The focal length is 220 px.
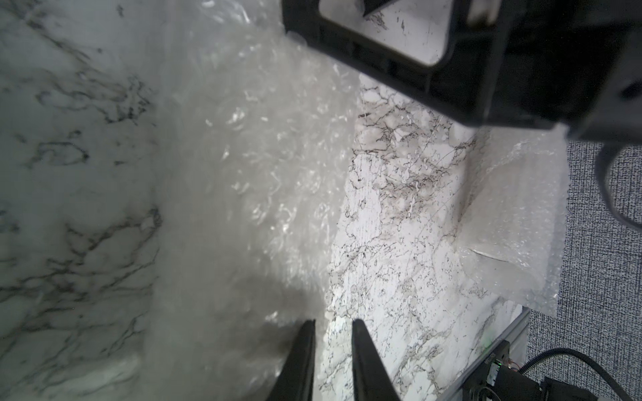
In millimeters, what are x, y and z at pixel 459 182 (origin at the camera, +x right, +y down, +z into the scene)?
(168, -24, 280)

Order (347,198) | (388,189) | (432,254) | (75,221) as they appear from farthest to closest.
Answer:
1. (432,254)
2. (388,189)
3. (347,198)
4. (75,221)

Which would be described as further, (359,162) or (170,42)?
(359,162)

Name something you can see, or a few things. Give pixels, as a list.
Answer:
- bubble wrap (260, 155)

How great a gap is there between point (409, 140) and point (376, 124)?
0.159 feet

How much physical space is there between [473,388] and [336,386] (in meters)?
0.327

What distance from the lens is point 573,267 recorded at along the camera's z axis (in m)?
0.535

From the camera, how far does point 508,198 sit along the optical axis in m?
0.260

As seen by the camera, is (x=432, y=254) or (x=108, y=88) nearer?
(x=108, y=88)

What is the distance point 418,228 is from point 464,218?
0.098 meters

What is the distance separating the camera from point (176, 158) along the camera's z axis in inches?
3.95

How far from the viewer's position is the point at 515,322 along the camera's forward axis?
0.519m

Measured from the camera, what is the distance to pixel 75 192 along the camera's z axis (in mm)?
84

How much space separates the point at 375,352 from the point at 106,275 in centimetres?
10.9

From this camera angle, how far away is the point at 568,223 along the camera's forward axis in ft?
1.749

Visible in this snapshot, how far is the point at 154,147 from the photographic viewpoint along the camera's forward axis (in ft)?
0.318

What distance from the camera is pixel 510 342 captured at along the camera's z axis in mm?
498

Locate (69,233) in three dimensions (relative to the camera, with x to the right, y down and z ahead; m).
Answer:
(-0.097, 0.011, 0.084)
